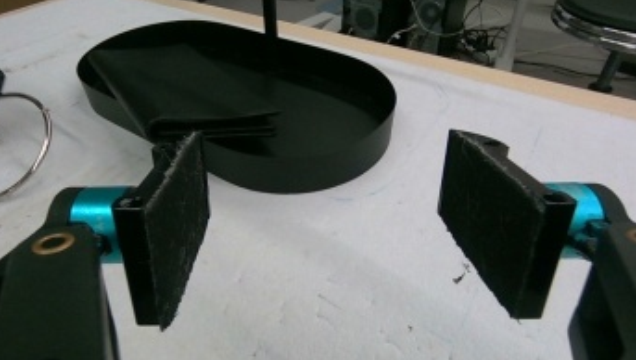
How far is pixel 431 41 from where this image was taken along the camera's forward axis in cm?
162.7

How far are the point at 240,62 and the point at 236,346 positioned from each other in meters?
0.300

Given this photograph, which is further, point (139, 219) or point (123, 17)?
point (123, 17)

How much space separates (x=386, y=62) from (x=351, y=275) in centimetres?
26.3

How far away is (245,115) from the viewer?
0.259 meters

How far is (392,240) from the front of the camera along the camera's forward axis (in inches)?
9.17

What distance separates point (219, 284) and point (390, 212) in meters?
0.109

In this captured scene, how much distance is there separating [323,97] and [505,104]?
0.495 ft

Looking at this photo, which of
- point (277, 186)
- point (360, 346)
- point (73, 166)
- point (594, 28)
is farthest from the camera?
point (594, 28)

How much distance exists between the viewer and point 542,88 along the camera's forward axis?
1.297 ft

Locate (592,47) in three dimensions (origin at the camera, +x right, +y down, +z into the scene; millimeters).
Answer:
(1260, -612, 1930)

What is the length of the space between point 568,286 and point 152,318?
8.21 inches

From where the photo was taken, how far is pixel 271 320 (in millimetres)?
194

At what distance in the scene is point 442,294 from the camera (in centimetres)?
20.6

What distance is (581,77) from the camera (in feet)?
5.639

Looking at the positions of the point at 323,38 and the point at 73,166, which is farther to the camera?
the point at 323,38

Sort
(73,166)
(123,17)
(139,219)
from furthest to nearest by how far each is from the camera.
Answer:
1. (123,17)
2. (73,166)
3. (139,219)

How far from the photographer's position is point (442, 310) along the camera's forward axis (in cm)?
19.9

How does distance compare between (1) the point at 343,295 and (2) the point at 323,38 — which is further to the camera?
(2) the point at 323,38

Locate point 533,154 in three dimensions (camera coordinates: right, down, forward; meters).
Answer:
(0.151, -0.018, 0.292)

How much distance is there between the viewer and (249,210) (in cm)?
25.0

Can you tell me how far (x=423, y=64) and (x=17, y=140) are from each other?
38.3cm

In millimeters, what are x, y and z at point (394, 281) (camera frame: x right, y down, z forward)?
(39, 53, 212)
